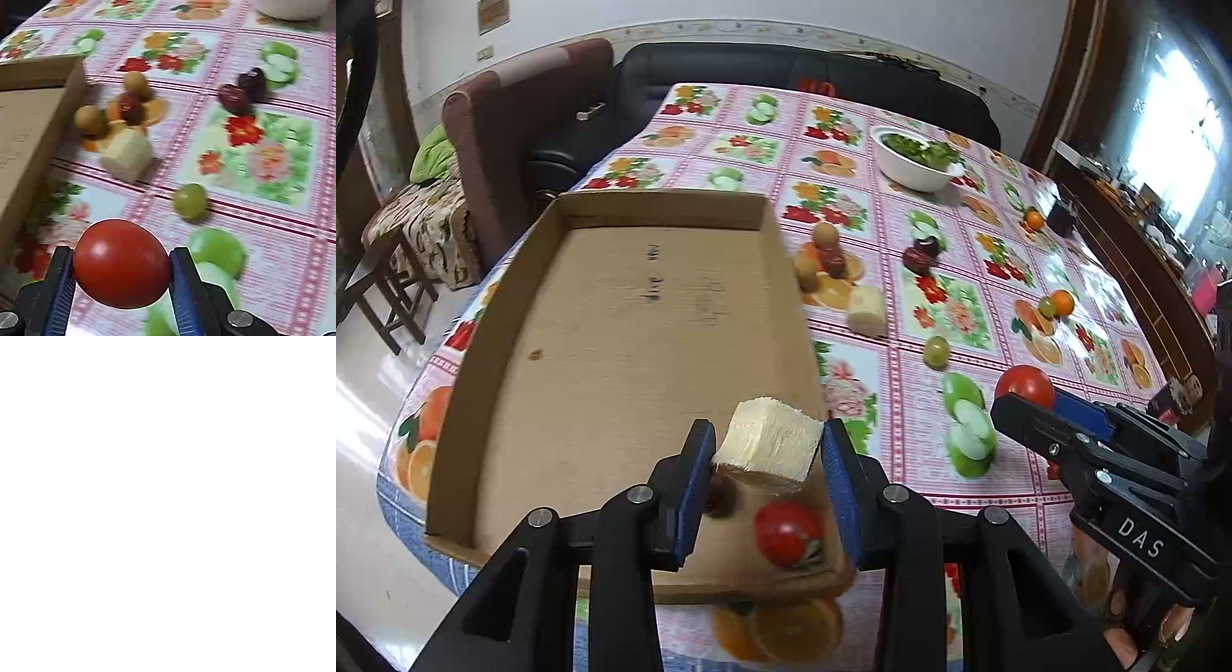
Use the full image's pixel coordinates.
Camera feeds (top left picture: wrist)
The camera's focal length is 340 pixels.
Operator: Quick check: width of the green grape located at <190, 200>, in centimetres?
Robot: About 2.3 cm across.
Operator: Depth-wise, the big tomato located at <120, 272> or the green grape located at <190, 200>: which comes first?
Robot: The big tomato is closest.
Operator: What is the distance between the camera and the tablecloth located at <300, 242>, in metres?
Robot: Roughly 0.186 m from the viewpoint.
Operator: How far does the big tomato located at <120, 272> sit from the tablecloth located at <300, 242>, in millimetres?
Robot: About 138 mm apart.
